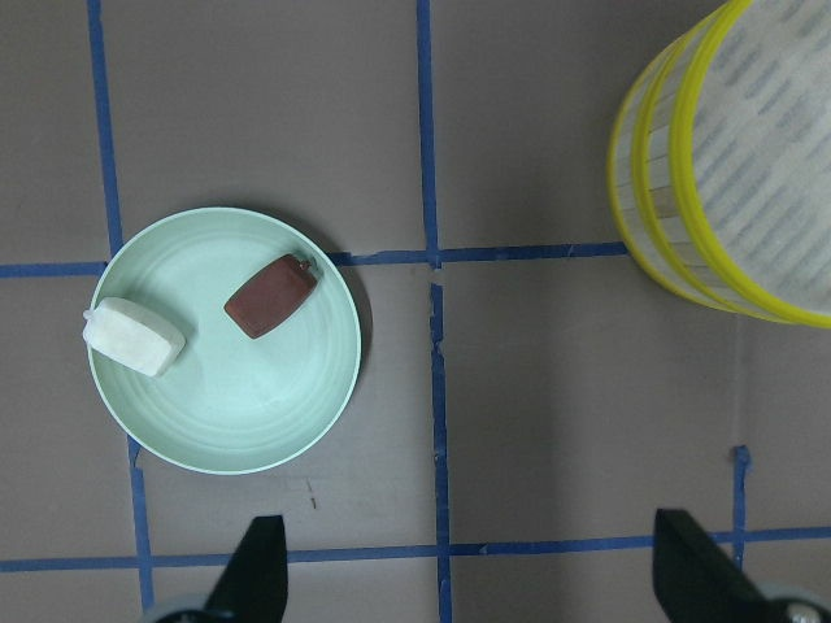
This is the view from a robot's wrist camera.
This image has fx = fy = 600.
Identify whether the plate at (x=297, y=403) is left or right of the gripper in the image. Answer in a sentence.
That's left.
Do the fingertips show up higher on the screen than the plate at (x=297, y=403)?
No.
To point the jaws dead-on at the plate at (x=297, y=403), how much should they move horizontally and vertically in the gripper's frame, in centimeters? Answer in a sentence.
Go 10.9 cm to the left and 4.7 cm down.
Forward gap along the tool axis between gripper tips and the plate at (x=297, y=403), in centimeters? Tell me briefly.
About 30.5 cm, forward only.
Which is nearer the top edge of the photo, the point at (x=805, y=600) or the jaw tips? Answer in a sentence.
The jaw tips are closer to the top edge than the point at (x=805, y=600).
